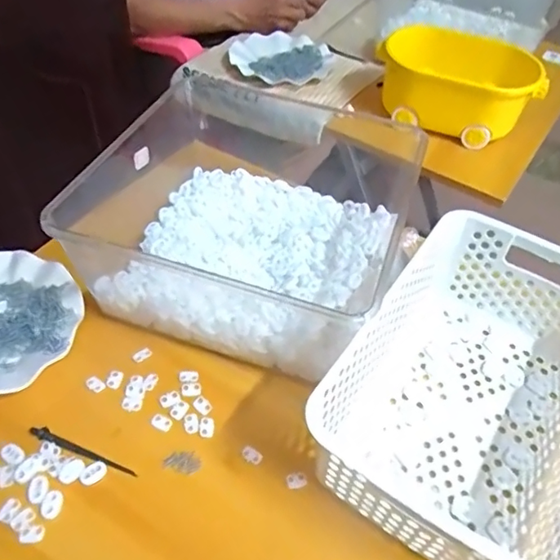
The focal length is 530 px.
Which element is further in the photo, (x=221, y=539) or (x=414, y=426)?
(x=414, y=426)

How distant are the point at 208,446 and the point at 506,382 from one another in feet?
0.99

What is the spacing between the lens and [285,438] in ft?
1.60

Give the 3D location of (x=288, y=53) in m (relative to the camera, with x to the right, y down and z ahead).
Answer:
(0.016, -0.417, 0.982)

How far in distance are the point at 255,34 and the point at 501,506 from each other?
2.918 feet

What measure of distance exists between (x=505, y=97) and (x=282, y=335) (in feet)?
1.68

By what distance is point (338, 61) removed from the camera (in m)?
0.97

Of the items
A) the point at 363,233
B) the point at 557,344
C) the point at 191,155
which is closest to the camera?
the point at 557,344

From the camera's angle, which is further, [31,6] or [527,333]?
[31,6]

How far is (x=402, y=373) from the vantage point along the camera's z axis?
21.28 inches

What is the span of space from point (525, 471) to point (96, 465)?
0.38 meters

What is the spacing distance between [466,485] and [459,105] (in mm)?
561

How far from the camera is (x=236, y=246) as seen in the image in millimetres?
630

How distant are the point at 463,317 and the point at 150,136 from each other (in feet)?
1.30

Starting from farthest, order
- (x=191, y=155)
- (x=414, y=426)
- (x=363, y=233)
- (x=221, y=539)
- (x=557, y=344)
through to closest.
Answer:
1. (x=191, y=155)
2. (x=363, y=233)
3. (x=557, y=344)
4. (x=414, y=426)
5. (x=221, y=539)

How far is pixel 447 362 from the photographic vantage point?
0.55 meters

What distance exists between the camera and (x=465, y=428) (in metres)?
0.50

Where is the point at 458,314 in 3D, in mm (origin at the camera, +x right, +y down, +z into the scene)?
(199, 39, 595)

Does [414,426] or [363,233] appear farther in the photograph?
[363,233]

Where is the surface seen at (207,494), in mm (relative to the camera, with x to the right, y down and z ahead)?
(-62, 183, 455)

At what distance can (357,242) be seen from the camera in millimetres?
618

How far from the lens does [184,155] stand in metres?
0.76

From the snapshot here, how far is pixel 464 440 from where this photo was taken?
495 millimetres
